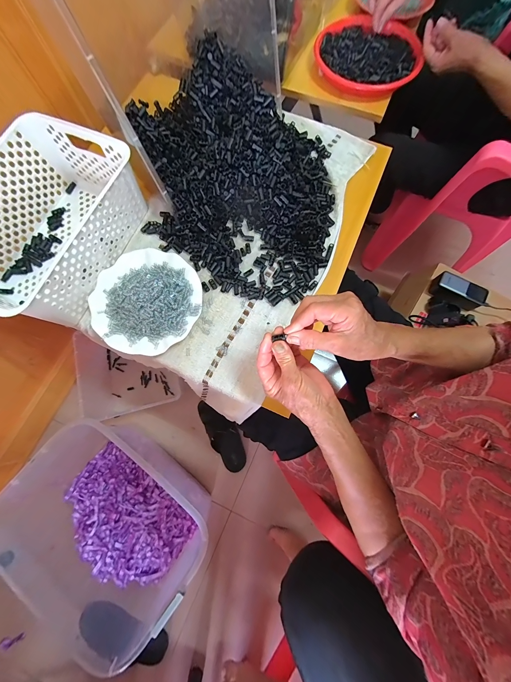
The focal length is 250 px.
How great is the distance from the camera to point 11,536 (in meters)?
0.730

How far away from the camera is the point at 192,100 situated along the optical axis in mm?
464

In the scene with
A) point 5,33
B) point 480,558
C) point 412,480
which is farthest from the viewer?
point 5,33

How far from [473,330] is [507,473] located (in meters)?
0.201

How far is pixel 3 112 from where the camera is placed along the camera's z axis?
44.3 centimetres

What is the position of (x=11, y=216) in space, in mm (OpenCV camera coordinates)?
(-422, -214, 429)

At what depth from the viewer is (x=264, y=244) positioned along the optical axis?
0.463 m

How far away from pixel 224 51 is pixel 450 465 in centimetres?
71.3

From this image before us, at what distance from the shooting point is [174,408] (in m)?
0.866

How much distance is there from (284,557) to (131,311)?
0.799 meters

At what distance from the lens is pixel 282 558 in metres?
0.724

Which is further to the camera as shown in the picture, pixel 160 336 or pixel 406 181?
pixel 406 181

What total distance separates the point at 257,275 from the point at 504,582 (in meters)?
0.435

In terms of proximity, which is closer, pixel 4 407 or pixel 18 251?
pixel 18 251

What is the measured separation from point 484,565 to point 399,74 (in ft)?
2.842

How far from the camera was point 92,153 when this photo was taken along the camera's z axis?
0.423 meters

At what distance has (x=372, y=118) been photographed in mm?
556

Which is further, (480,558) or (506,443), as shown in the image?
(506,443)

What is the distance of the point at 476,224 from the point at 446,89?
1.148ft

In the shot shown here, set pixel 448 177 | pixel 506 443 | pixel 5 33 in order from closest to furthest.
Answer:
pixel 506 443, pixel 5 33, pixel 448 177

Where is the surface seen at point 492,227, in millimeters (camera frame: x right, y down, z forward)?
(695, -333, 730)

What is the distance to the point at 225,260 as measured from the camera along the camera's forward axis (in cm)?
44.4

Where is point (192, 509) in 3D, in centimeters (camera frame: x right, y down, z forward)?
(-14.7, 39.5, 58.3)
